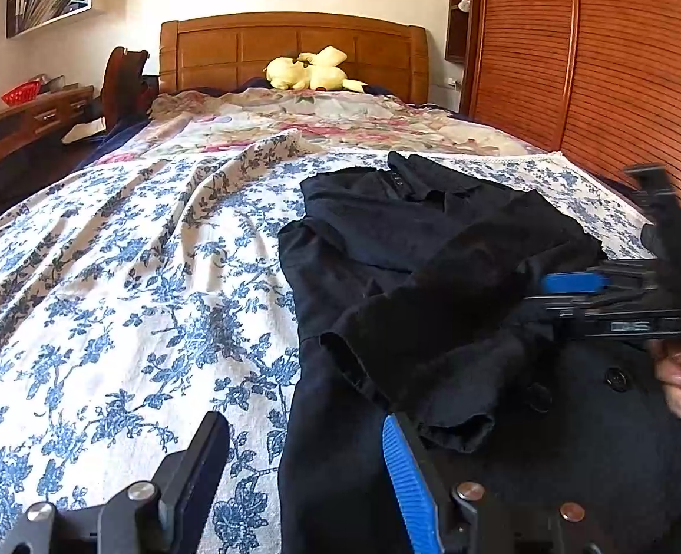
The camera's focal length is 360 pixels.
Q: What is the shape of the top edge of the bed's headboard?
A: The top edge of the headboard is gently curved.
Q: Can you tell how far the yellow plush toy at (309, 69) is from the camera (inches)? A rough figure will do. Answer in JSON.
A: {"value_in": 62}
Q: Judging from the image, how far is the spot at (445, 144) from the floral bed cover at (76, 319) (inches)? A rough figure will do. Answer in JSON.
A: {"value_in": 40}
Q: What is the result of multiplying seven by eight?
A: The result of multiplying seven by eight is fifty-six.
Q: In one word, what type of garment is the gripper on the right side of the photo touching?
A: Coat
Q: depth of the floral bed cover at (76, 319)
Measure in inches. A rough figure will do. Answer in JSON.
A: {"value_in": 10}
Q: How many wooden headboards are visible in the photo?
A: One headboard
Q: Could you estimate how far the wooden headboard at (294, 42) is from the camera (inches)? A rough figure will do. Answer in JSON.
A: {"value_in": 64}
